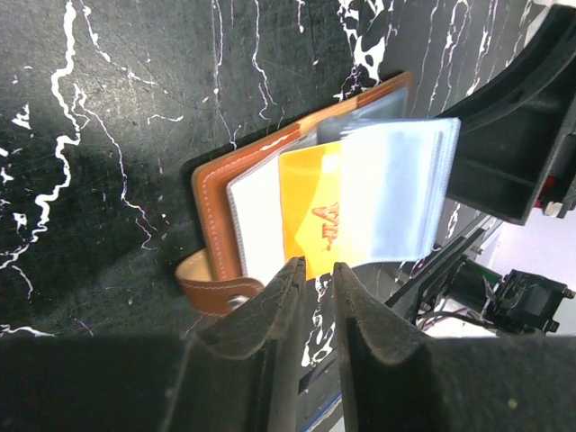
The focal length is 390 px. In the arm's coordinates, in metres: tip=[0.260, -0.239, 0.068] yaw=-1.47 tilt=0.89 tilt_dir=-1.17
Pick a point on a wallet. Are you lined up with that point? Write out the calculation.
Wallet: at (214, 283)
Where the gripper would land if lowered vertically: (242, 221)
Gap right in the image ≈ -0.024 m
Gap up in the image ≈ -0.015 m
Image right, in the arm's axes = (cos(yaw), sin(yaw)) = (cos(-1.47), sin(-1.47)) = (0.101, -0.995)
Image up, in the arm's axes = (-sin(yaw), cos(yaw)) = (0.995, 0.101)
Move = gap right × image right + gap up × image up = -0.024 × (0.101, -0.995) + (-0.015) × (0.995, 0.101) = (-0.017, 0.022) m
Target = tip + move = (0.260, -0.239) + (-0.017, 0.022) = (0.243, -0.217) m
Distance to move = √((-0.017)² + 0.022²) = 0.028 m
Lined up (within 0.02 m)? 0.028 ≥ 0.02, so no
